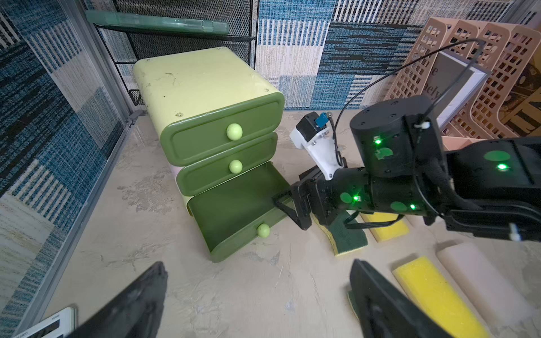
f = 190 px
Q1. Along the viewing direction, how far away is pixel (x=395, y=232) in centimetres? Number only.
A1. 38.0

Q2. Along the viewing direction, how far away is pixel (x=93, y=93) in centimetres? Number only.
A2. 49.0

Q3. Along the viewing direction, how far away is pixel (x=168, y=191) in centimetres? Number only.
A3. 43.7

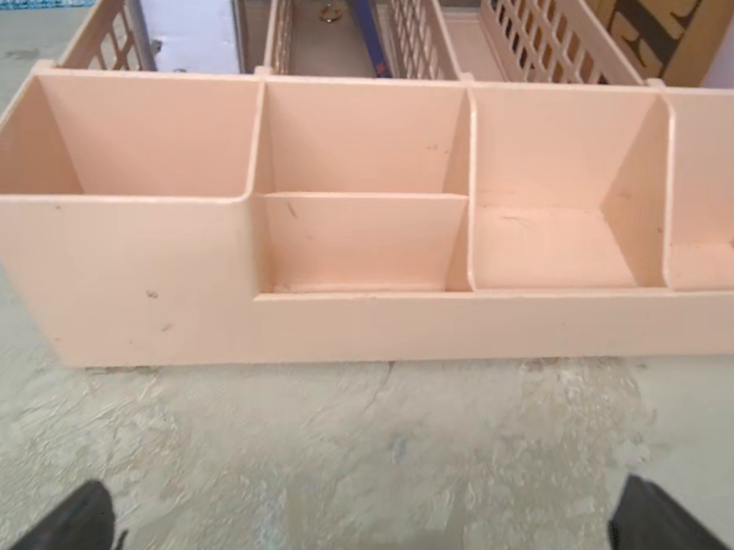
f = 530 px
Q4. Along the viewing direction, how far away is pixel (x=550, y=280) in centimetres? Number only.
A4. 23.6

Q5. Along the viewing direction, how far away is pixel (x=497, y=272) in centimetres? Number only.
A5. 23.8

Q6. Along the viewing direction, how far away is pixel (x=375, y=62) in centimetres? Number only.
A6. 31.3

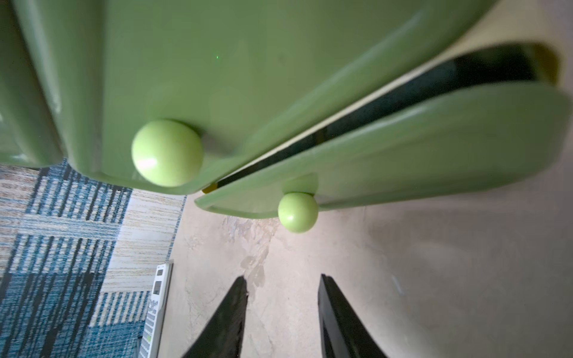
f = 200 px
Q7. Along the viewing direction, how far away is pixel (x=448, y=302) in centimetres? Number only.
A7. 9.3

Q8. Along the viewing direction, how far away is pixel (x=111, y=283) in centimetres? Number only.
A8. 45.7

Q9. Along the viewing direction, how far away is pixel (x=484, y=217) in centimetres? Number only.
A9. 9.0

